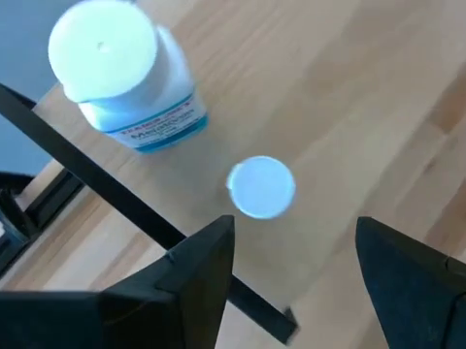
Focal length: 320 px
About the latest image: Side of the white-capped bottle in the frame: left.
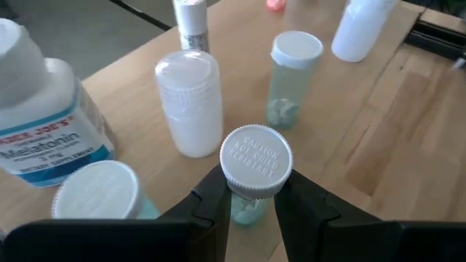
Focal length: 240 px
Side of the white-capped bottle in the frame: right.
